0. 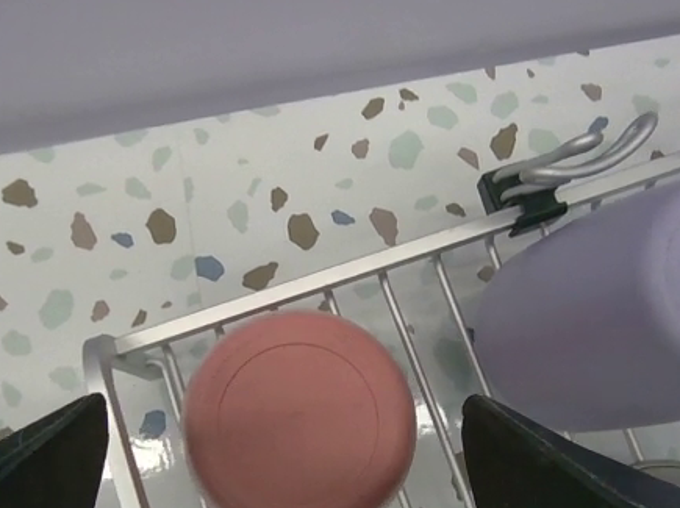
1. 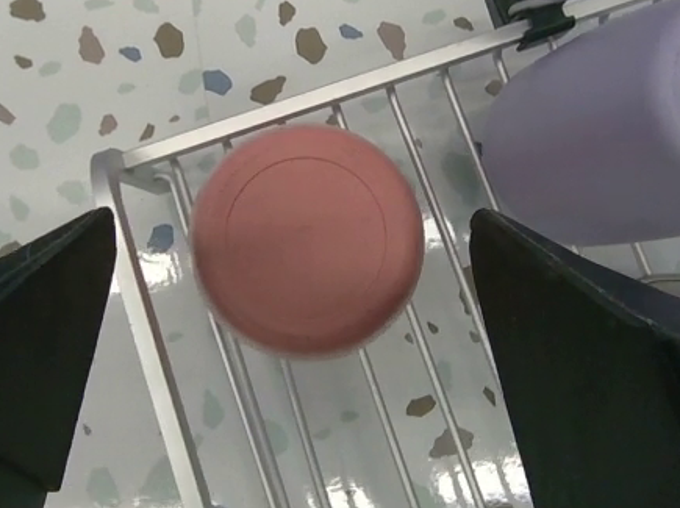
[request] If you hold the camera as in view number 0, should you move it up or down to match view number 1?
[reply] down
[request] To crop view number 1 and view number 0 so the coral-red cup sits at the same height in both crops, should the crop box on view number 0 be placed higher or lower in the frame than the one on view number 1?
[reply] lower
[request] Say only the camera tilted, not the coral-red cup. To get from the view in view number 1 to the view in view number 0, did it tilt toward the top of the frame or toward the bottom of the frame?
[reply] toward the top of the frame
